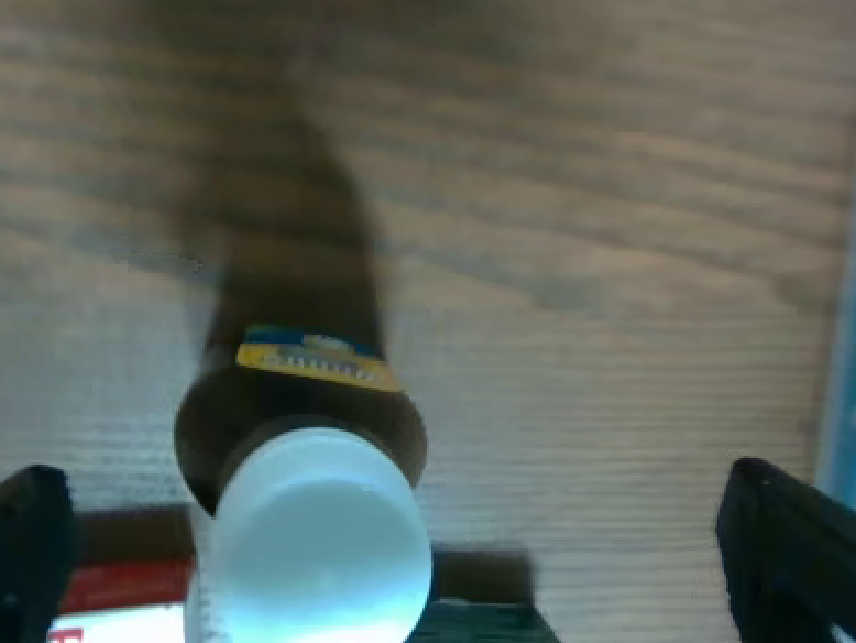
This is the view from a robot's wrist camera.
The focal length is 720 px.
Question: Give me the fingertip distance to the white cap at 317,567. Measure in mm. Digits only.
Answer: 11

